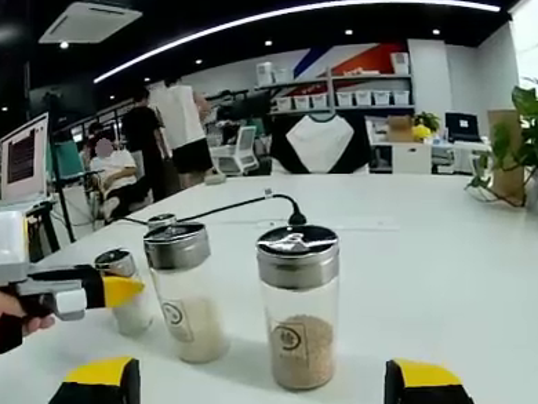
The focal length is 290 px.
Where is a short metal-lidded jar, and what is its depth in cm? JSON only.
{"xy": [297, 254], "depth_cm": 16.6}
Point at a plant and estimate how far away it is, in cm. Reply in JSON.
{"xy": [425, 119], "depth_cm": 249.5}
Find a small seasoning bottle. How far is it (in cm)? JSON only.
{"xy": [134, 319], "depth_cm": 28.5}
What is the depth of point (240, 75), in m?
4.947
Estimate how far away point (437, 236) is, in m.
0.439
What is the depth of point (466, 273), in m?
0.318
